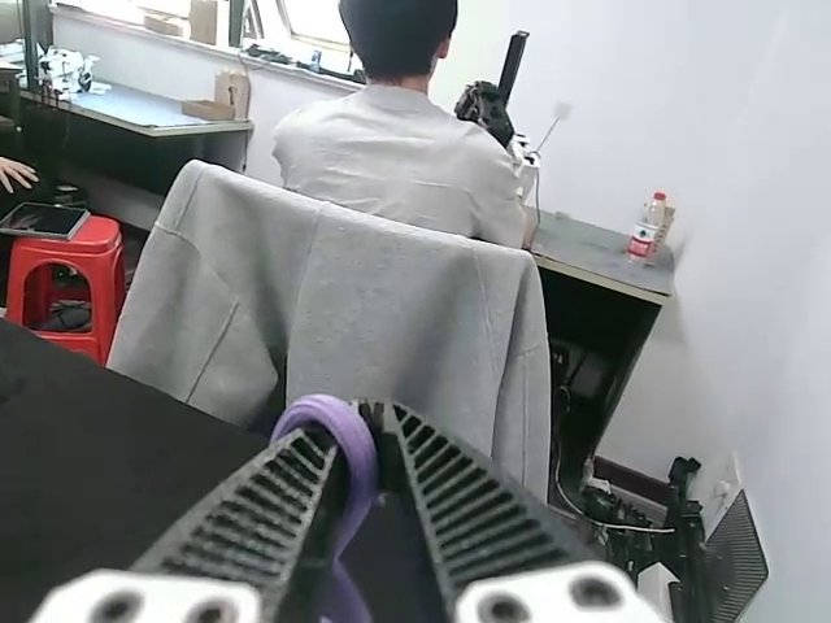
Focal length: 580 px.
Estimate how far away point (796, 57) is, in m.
1.484
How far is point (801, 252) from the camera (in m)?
1.515
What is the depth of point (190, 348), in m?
0.803
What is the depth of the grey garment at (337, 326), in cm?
76.9
